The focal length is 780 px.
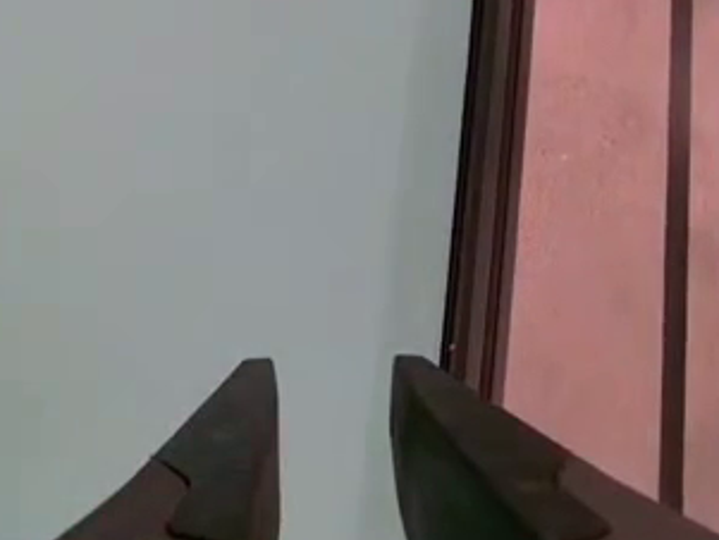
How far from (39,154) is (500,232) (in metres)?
0.185

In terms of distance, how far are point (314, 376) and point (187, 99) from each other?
0.110m

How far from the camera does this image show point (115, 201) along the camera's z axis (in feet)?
0.822

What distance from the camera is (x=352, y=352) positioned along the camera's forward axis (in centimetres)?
29.5

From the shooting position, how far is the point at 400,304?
12.18 inches

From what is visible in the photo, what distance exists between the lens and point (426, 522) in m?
0.089

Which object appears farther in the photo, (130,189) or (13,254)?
(130,189)

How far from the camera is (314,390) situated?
0.284m

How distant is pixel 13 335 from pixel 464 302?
177mm

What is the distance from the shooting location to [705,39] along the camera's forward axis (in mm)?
1772

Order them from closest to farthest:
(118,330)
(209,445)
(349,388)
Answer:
(209,445)
(118,330)
(349,388)

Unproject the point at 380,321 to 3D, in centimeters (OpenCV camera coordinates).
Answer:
(0.7, 2.0, 30.4)

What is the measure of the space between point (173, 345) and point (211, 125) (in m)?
0.080

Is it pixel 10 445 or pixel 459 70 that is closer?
pixel 10 445

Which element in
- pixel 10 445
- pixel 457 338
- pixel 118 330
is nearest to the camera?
pixel 10 445

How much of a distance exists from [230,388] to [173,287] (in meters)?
0.174

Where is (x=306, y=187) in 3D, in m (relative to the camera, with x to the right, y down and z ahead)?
(-0.021, -0.031, 0.292)

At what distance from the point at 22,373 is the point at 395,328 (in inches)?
5.57

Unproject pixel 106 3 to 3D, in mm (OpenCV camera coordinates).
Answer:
(-87, -92, 257)

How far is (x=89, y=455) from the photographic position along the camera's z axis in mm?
236

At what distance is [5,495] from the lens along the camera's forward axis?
8.70 inches

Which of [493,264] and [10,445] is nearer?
[10,445]

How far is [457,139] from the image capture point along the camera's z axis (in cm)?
33.5
